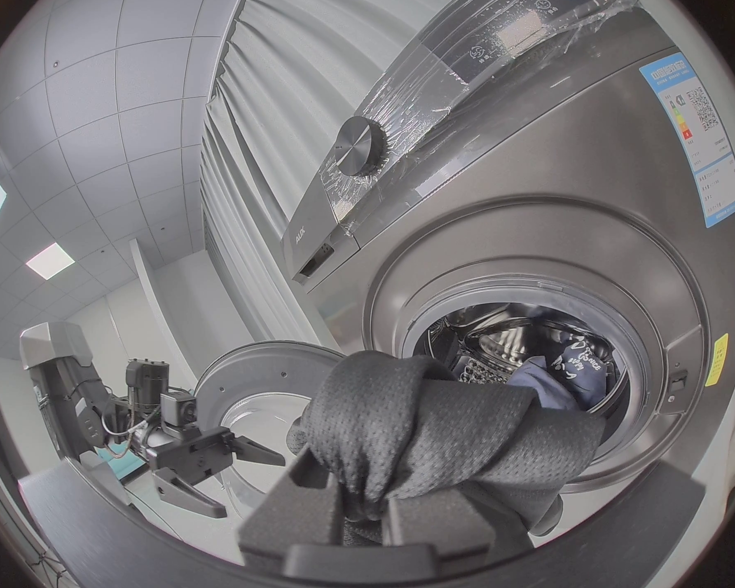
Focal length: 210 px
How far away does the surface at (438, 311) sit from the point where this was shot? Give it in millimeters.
It's about 234 mm away.

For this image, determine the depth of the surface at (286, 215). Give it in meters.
The camera is 1.245 m from the surface at (286, 215).

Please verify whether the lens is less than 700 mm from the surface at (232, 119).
no

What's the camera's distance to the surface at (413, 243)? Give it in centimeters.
22.0 cm from the camera.

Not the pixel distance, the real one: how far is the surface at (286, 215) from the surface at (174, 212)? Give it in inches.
Approximately 104.0 in.

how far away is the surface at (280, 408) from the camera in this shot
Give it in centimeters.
About 33.1 cm.

